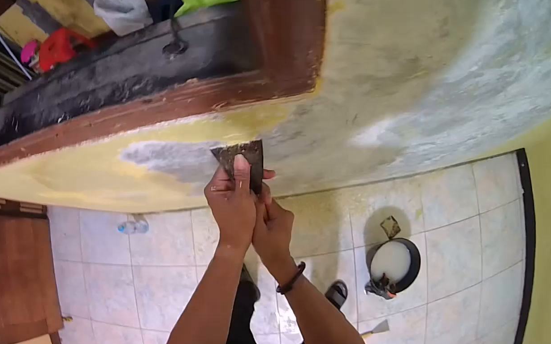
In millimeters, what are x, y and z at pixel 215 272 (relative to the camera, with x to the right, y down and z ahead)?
(-79, 142, 360)

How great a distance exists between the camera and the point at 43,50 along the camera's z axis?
1.128m

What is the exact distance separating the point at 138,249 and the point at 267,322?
2.562 ft

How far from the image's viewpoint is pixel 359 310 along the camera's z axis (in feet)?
3.899

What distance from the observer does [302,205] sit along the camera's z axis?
4.327 feet

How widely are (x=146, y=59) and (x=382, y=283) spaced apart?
112.8 centimetres

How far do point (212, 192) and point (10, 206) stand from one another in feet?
5.209

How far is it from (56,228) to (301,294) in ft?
5.841

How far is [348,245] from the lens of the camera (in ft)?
4.103

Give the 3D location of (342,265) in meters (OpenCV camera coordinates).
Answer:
(0.331, 0.446, 1.245)

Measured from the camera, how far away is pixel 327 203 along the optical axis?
1.299 m

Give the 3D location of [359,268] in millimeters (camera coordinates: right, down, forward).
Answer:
(411, 463, 1228)

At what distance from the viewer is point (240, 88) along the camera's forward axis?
22.1cm

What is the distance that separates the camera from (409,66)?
0.671 ft

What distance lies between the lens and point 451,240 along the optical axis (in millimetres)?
1171

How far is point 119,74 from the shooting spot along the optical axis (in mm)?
217
